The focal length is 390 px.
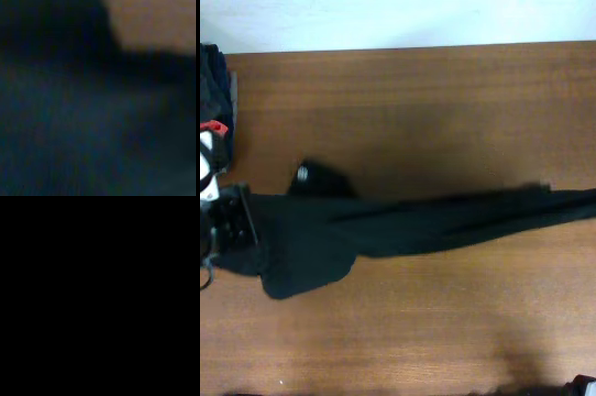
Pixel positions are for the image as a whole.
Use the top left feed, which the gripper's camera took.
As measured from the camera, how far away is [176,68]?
0.481m

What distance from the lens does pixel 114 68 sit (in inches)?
17.79

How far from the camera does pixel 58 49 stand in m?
0.439

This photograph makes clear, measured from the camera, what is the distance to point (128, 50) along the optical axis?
472 mm

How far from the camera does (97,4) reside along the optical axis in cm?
46.5

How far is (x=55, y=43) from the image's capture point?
0.440m

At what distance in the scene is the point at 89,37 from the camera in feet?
1.495
